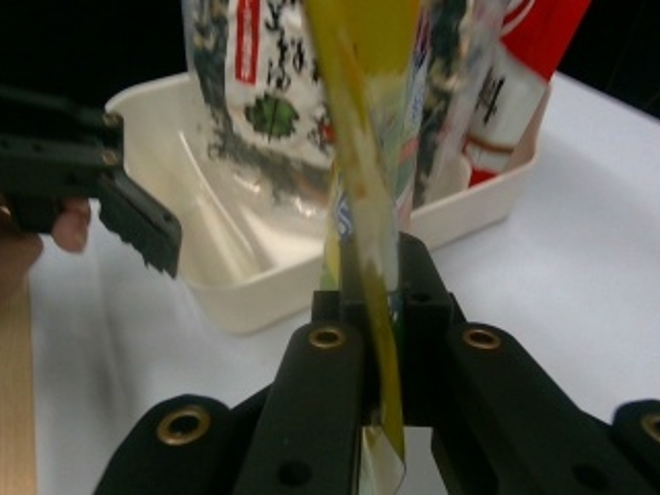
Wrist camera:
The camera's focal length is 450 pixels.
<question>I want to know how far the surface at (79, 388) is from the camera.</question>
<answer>23.1 cm</answer>
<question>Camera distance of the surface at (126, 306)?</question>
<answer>26.7 cm</answer>
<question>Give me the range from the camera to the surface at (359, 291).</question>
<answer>8.2 cm</answer>
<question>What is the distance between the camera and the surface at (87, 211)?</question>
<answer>18.2 cm</answer>
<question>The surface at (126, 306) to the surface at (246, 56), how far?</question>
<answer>15.9 cm</answer>
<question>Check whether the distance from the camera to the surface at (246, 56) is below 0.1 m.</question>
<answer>no</answer>
